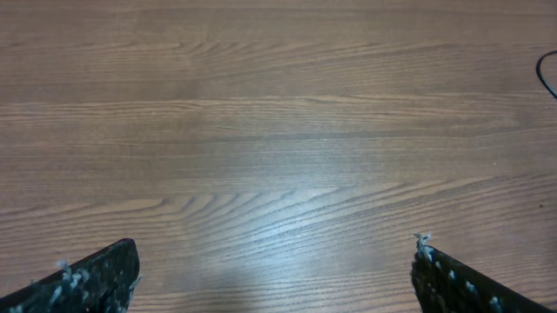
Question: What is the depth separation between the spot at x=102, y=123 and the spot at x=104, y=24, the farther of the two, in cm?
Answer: 7.4

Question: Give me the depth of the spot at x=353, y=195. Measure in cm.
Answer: 42.0

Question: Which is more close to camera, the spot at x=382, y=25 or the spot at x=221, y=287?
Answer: spot at x=221, y=287

